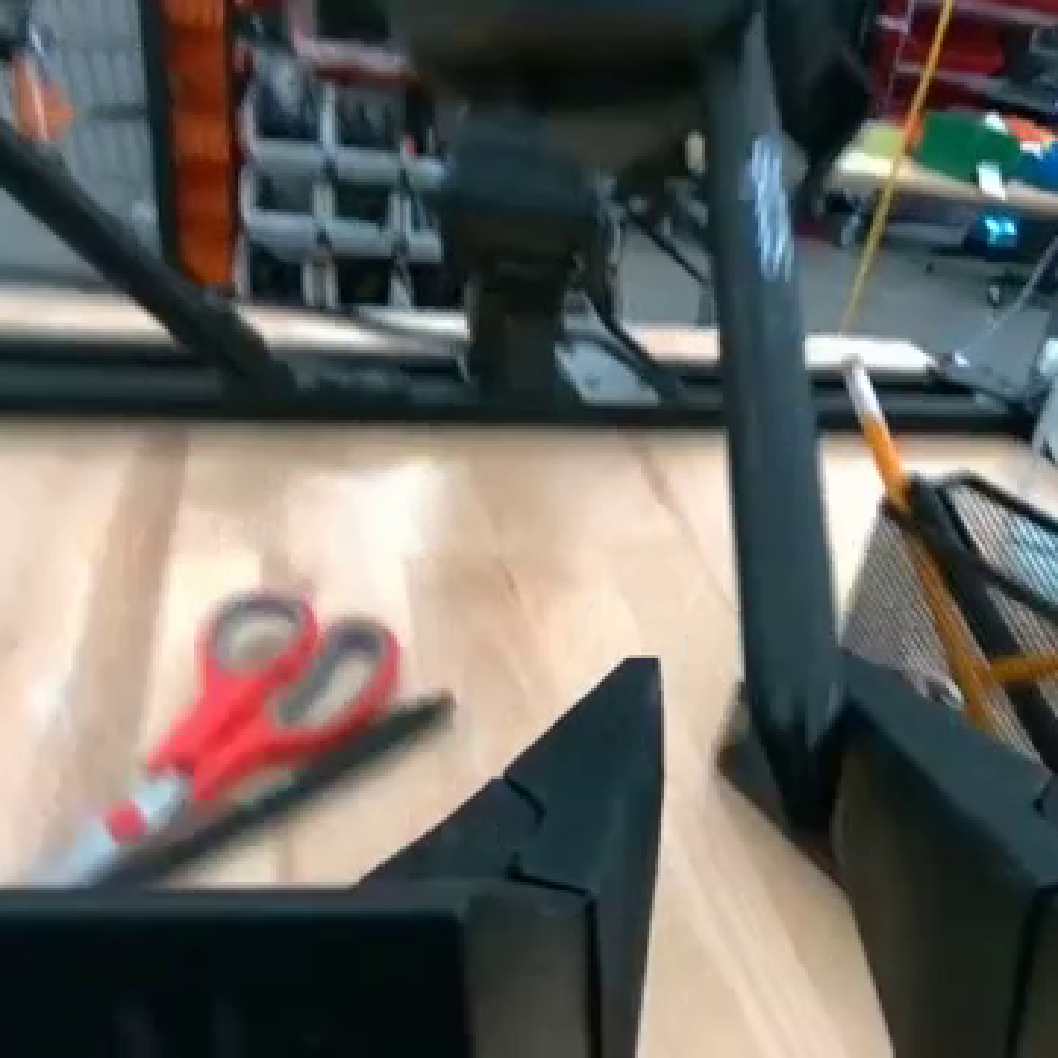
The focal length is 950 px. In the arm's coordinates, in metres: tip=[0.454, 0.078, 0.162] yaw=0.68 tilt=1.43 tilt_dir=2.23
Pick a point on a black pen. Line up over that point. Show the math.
Black pen: at (765, 412)
Where the gripper would land: (738, 695)
Error right in the image ≈ -0.003 m
Error up in the image ≈ 0.005 m
Image right, in the arm's axes = (cos(yaw), sin(yaw)) = (cos(0.68), sin(0.68)) = (0.778, 0.629)
Image up, in the arm's axes = (-sin(yaw), cos(yaw)) = (-0.629, 0.778)
Move = error right × image right + error up × image up = -0.003 × (0.778, 0.629) + 0.005 × (-0.629, 0.778) = (-0.005, 0.002) m
New position = tip + move = (0.454, 0.078) + (-0.005, 0.002) = (0.449, 0.080) m
Length of the move = √((-0.005)² + 0.002²) = 0.005 m
Lined up before moving (within 0.02 m)? 0.005 < 0.02, so yes
